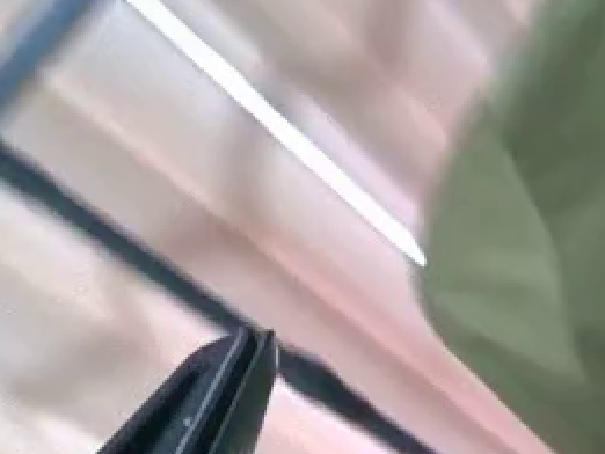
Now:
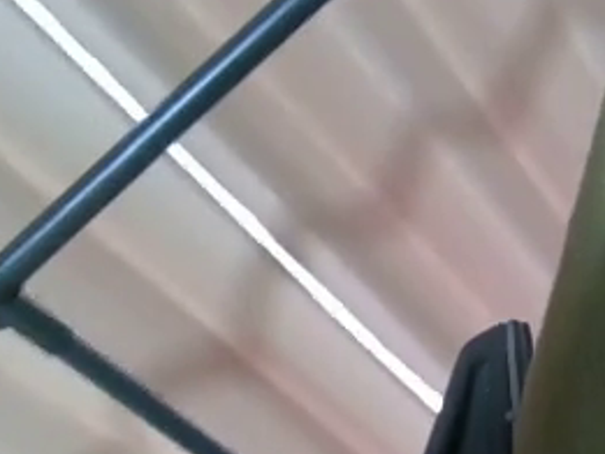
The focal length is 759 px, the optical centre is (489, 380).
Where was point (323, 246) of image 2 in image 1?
[309, 101]
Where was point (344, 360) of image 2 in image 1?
[339, 227]
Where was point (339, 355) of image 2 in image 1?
[334, 222]
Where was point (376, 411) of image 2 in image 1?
[376, 281]
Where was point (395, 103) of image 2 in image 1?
out of view
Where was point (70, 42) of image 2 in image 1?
out of view
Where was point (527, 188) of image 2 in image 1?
[519, 34]
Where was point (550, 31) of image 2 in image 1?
out of view
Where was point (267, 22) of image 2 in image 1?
out of view
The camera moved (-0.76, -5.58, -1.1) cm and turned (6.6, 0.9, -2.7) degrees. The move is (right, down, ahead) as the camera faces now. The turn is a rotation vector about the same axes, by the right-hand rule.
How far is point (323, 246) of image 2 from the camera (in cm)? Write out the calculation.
In image 1: (309, 101)
Lens distortion: small
Corrected for the turn = (309, 101) rotated by (-6.6, -0.9, 2.7) degrees = (314, 188)
Shift in y = 188 - 246 = -58 px
Pixels from centre = 188 - 380 = -192 px
Depth = (focal length × move down - pixels from centre × move ahead) / shift = (759 × (-5.58) - (-192) × (-1.1)) / (-58) = (-4235.22 - 211.2) / (-58) = -4446.42 / (-58) = 76.7 cm
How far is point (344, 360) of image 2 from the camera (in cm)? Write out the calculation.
In image 1: (339, 227)
Lens distortion: small
Corrected for the turn = (339, 227) rotated by (-6.6, -0.9, 2.7) degrees = (334, 309)
Shift in y = 309 - 360 = -51 px
Pixels from centre = 309 - 380 = -71 px
Depth = (focal length × move down - pixels from centre × move ahead) / shift = (759 × (-5.58) - (-71) × (-1.1)) / (-51) = (-4235.22 - 78.1) / (-51) = -4313.32 / (-51) = 84.6 cm
